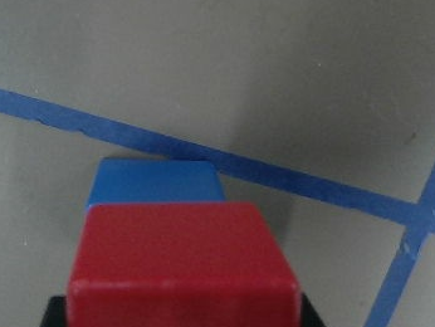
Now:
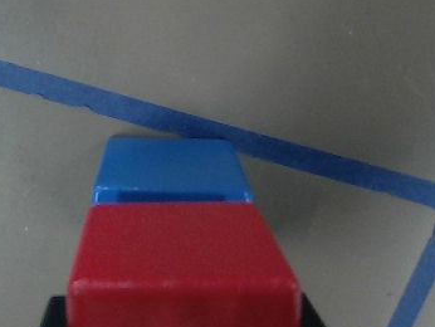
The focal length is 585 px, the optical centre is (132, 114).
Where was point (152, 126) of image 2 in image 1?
[141, 149]
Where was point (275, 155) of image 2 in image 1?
[254, 175]
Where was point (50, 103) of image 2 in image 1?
[48, 128]
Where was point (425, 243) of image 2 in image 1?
[393, 256]
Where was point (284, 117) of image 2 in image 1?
[261, 140]
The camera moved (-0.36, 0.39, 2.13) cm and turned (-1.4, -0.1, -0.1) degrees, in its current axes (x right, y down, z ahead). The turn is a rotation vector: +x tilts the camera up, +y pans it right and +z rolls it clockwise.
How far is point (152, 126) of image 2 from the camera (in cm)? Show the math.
In image 1: (141, 149)
Lens distortion: small
Without the rotation = (141, 149) rotated by (1.4, 0.1, 0.1) degrees = (142, 135)
Shift in x = 142 - 152 = -10 px
Pixels from centre = 142 - 132 = 10 px
Depth = (focal length * move right - pixels from centre * move ahead) / shift = (585 * (-0.36) - 10 * 2.13) / (-10) = (-210.6 - 21.3) / (-10) = -231.9 / (-10) = 23.2 cm
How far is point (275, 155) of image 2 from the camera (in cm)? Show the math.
In image 1: (254, 175)
Lens distortion: small
Without the rotation = (254, 175) rotated by (1.4, 0.1, 0.1) degrees = (255, 161)
Shift in x = 255 - 275 = -20 px
Pixels from centre = 255 - 132 = 123 px
Depth = (focal length * move right - pixels from centre * move ahead) / shift = (585 * (-0.36) - 123 * 2.13) / (-20) = (-210.6 - 261.99) / (-20) = -472.59 / (-20) = 23.6 cm
